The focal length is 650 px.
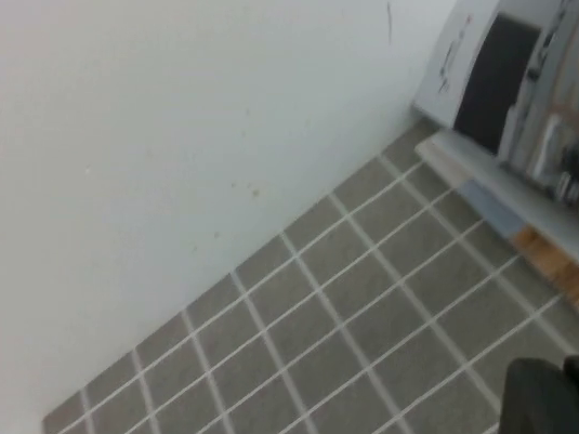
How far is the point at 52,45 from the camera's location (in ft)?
1.238

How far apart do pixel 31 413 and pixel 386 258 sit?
31.9cm

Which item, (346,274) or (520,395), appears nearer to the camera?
(520,395)

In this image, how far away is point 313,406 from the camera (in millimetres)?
397

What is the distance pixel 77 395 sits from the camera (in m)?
0.543

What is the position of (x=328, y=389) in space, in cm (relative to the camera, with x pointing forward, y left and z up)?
(39.9, -2.4, -10.6)

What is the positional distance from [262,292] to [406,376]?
0.142 m

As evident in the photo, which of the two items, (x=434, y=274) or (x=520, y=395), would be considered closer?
(x=520, y=395)

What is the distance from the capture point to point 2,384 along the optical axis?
19.66 inches

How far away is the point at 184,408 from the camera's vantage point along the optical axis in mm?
462

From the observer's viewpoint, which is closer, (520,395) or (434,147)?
(520,395)

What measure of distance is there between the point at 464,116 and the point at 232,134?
160mm

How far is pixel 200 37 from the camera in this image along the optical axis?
0.413 metres

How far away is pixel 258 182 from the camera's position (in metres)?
0.498

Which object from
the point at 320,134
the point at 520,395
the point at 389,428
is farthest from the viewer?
the point at 320,134

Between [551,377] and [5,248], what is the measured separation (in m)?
0.408

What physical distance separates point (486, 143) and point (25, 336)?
0.353 meters

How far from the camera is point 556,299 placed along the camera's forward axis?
0.358 meters

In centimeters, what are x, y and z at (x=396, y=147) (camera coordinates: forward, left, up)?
(50.1, -8.2, 5.3)

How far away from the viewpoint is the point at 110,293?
49.3 centimetres

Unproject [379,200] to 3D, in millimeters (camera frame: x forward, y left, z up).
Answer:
(473, -65, 12)

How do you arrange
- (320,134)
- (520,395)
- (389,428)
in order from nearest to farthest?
(520,395) < (389,428) < (320,134)

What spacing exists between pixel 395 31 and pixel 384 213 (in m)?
0.132
